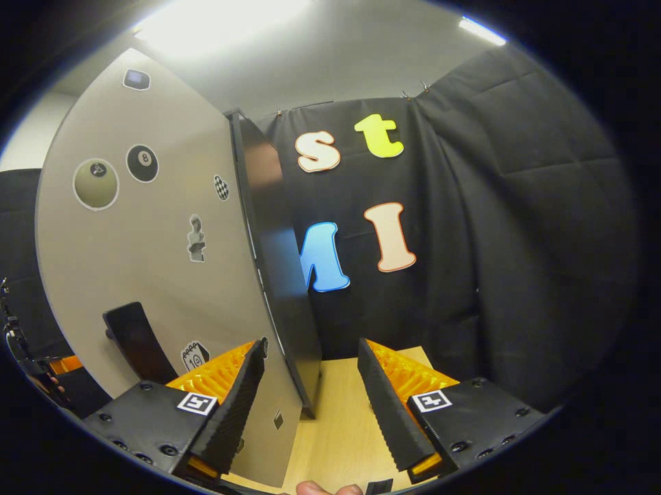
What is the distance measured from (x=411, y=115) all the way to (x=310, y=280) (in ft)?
3.40

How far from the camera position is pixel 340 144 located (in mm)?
878

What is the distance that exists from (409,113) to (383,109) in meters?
0.13

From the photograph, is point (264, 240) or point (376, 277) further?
point (376, 277)

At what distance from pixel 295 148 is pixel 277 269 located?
2.223 ft

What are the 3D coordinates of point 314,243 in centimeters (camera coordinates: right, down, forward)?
(-6.1, -1.9, 83.8)

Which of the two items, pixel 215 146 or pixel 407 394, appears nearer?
pixel 407 394

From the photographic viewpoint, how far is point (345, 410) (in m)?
0.49

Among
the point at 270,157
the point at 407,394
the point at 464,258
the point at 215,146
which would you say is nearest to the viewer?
the point at 407,394

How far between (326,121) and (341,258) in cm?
72.2

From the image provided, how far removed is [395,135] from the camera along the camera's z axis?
0.88 meters

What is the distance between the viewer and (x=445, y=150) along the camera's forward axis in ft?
2.54

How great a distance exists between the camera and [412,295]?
2.842 feet

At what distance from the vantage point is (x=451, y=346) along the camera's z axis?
0.79 m

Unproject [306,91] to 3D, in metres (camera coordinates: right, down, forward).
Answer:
(-0.097, -0.952, 0.890)

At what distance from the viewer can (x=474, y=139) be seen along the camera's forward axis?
607 mm

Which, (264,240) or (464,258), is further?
(464,258)

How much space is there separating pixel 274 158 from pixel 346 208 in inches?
14.81

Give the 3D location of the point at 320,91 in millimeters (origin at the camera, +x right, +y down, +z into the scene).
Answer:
(-24, -951, 895)

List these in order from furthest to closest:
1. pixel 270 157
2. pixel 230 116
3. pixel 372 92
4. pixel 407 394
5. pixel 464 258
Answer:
pixel 372 92
pixel 464 258
pixel 270 157
pixel 230 116
pixel 407 394

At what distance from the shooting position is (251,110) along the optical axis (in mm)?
862

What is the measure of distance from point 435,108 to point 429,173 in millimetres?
384

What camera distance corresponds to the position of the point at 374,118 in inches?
35.09
